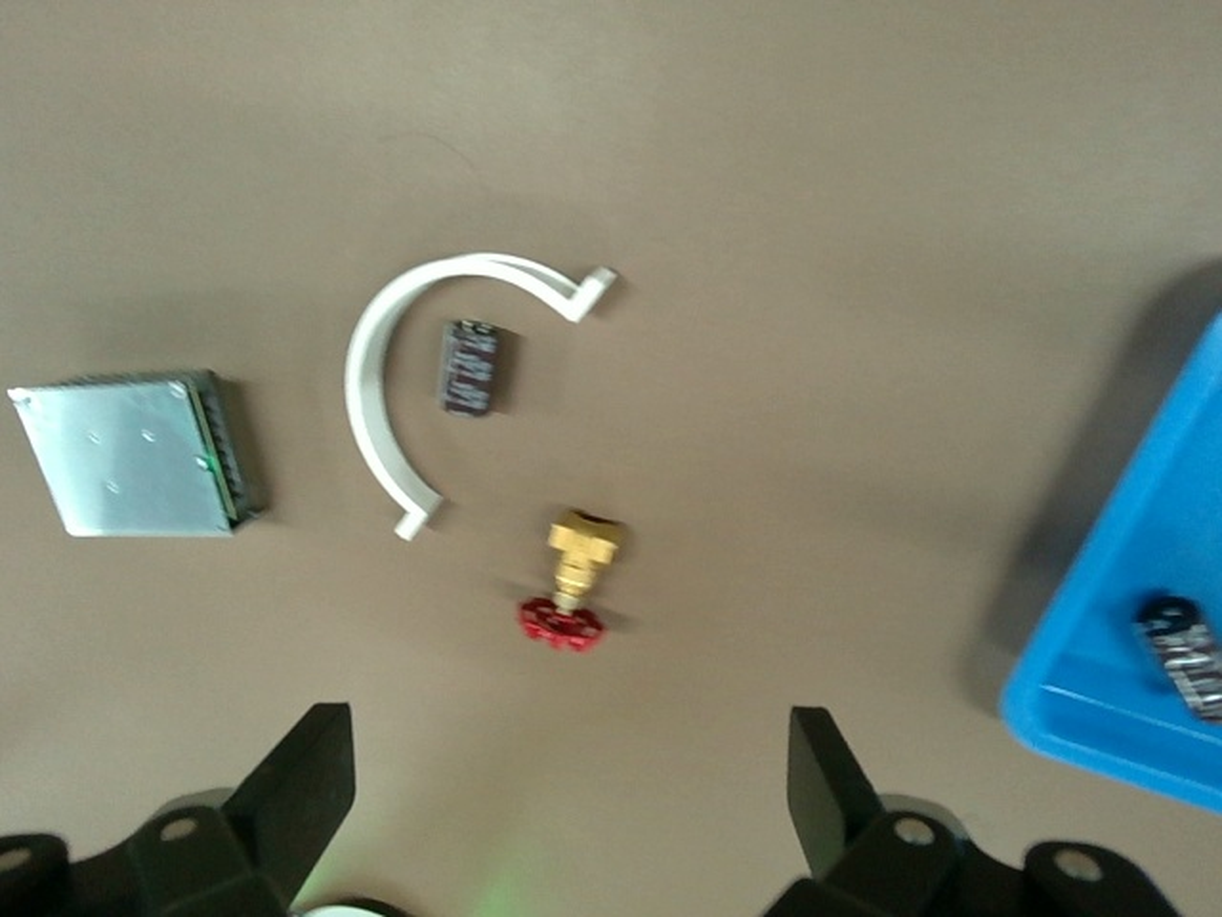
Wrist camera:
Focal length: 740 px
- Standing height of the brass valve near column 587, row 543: 28 mm.
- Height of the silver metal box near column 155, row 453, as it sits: 38 mm.
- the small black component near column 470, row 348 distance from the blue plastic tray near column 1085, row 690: 380 mm.
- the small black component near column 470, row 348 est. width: 28 mm.
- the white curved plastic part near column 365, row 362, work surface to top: 26 mm.
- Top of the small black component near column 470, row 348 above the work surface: 29 mm.
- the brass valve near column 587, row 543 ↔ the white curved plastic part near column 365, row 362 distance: 159 mm.
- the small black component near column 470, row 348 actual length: 51 mm.
